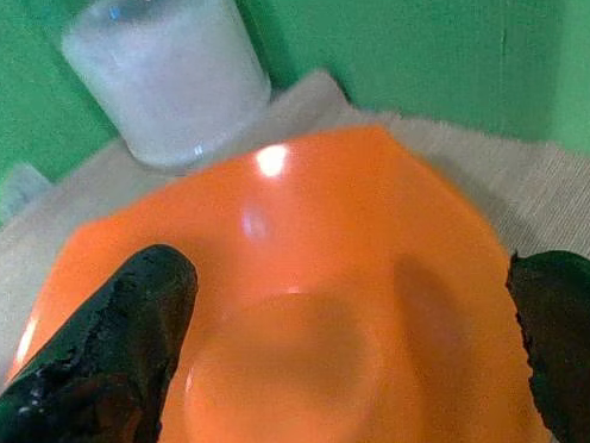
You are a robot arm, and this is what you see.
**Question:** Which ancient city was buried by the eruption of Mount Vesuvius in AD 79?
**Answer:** Pompeii was buried by the eruption of Mount Vesuvius, along with nearby towns such as Herculaneum.

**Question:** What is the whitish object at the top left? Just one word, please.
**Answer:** Container

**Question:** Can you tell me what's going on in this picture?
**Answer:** Two dark, worn gripper fingers are reaching over a shiny orange dish on a greyish-beige cloth, with a whitish translucent container behind it and a green background.

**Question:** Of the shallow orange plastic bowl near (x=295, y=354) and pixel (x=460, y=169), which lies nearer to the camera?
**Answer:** the shallow orange plastic bowl near (x=295, y=354)

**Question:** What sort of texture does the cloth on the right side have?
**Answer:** Fine ribbed lines

